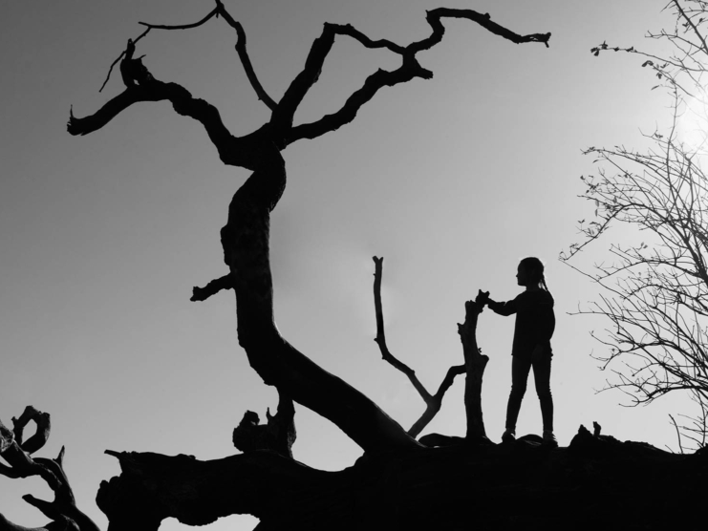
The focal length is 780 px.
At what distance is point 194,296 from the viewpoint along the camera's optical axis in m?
9.14

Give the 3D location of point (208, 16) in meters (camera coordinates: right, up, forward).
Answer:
(-2.00, 3.42, 10.64)

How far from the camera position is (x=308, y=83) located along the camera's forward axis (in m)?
10.2

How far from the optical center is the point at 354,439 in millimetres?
8615

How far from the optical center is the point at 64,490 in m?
9.81

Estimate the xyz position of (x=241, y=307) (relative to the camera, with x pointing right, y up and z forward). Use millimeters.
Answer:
(-1277, -479, 8722)

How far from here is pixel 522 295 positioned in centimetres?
907

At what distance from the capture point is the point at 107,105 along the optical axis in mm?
9806

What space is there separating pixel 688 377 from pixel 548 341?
1536 mm

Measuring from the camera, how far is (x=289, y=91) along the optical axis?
10.2m

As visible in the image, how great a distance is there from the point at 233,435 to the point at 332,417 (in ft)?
11.2

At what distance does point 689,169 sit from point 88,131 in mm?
7040

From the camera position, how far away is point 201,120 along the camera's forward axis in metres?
10.1

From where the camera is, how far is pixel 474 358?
834 cm

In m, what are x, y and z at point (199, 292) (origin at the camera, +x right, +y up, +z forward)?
(-1.84, -0.32, 9.13)

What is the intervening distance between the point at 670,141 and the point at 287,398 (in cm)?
526

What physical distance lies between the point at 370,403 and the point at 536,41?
5247mm
